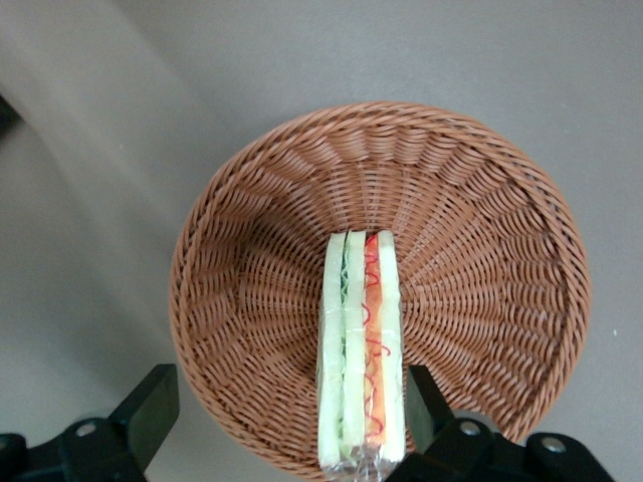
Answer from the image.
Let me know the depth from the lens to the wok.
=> Wok not visible
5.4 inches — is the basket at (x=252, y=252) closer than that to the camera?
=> Nope
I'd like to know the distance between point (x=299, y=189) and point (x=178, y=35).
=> 5.6 inches
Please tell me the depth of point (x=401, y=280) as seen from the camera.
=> 12.0 inches
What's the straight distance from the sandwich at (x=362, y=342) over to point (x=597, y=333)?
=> 8.9 inches
